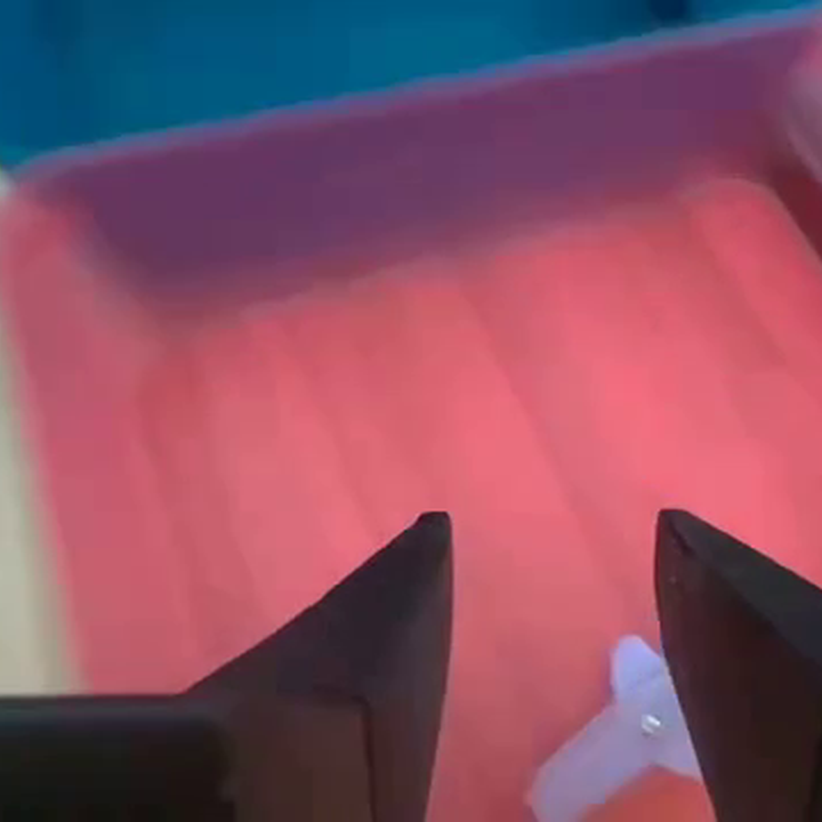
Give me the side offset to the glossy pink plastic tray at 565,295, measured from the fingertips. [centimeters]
Right: 1.4 cm.
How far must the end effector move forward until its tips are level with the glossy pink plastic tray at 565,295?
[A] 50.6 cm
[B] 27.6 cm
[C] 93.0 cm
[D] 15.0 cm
D
